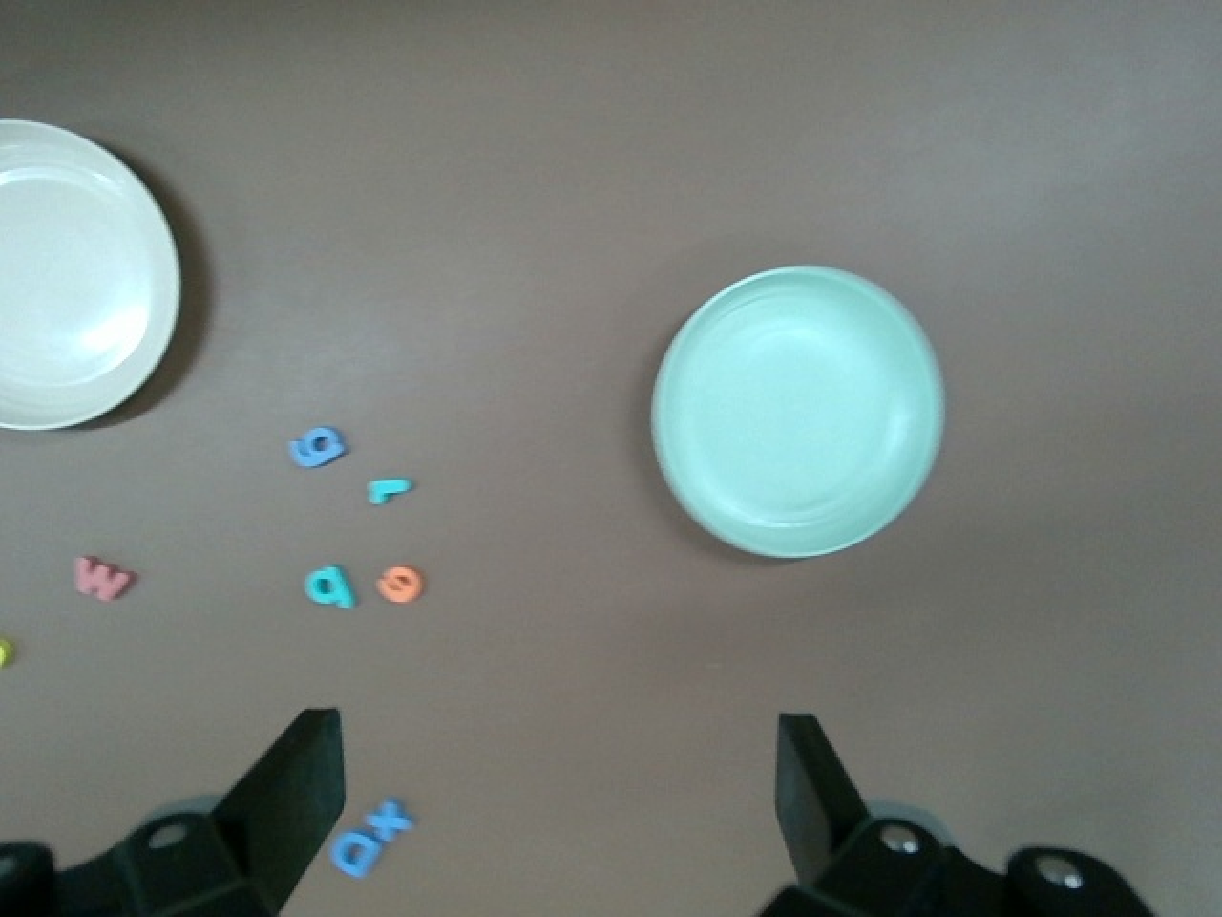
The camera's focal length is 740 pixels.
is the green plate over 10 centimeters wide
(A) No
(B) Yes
B
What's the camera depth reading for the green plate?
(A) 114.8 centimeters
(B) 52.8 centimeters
B
